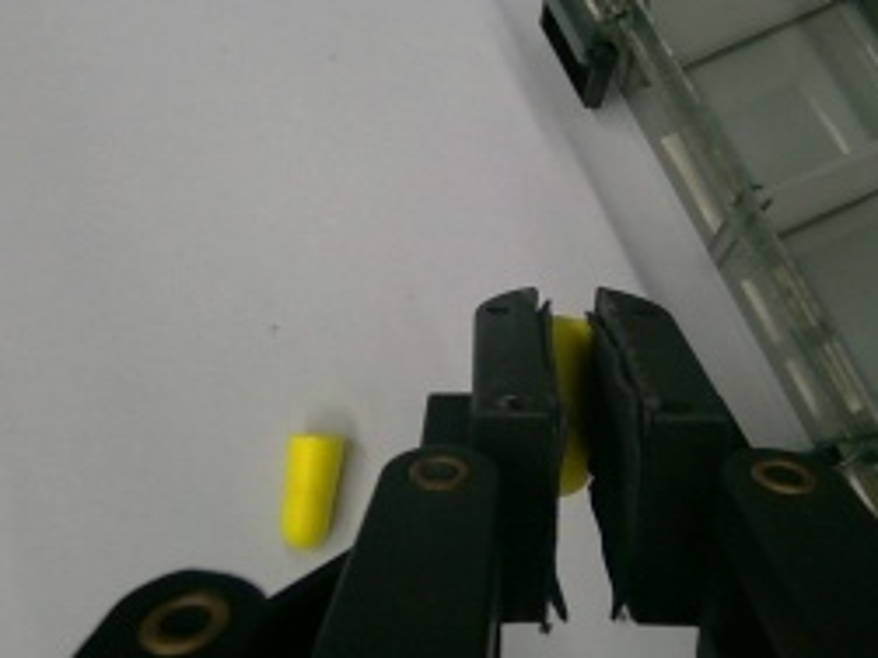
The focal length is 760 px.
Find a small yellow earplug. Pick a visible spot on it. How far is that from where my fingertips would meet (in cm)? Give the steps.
Where the fingertips would meet: at (548, 338), depth: about 11.2 cm
Small yellow earplug: at (316, 449), depth: about 16.5 cm
Ahead = object depth - fingertip depth = 16.5 - 11.2 = 5.3 cm
Right of the fingertips: about -4.6 cm
Down from the fingertips: about 2.7 cm
Distance = sqrt(ahead^2 + right^2 + down^2) = sqrt(5.3^2 + (-4.6)^2 + 2.7^2) = 7.5 cm
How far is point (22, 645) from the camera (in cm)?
17.2
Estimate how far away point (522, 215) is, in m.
0.186
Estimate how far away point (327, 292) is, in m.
0.186
